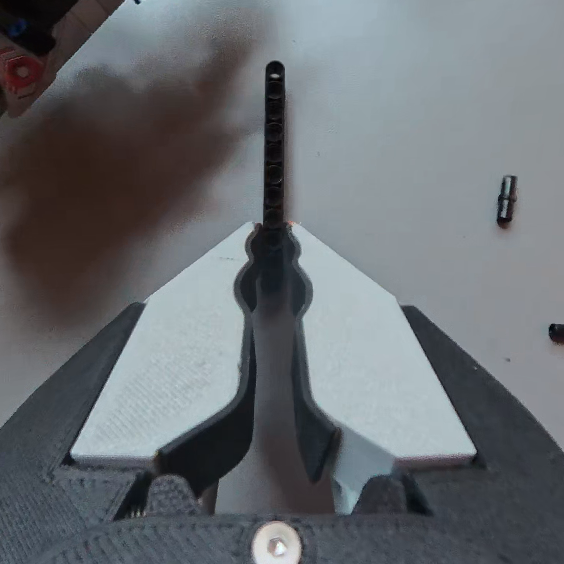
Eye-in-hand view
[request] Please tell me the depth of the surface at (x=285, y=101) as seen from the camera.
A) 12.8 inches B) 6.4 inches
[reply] B
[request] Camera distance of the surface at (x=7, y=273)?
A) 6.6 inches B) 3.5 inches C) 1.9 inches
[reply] A
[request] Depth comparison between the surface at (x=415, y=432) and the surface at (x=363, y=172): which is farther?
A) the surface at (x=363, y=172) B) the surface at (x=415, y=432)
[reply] A
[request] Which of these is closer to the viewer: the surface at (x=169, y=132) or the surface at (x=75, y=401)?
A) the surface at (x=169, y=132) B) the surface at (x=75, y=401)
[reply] B
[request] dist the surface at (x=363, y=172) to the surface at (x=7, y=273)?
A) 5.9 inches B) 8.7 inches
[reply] A
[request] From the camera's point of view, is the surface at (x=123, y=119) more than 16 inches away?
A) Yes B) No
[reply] B
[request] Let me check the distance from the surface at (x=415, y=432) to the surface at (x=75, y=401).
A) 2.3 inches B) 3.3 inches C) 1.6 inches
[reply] A
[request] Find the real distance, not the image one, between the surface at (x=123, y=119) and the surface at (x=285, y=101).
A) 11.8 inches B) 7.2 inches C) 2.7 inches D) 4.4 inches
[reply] C
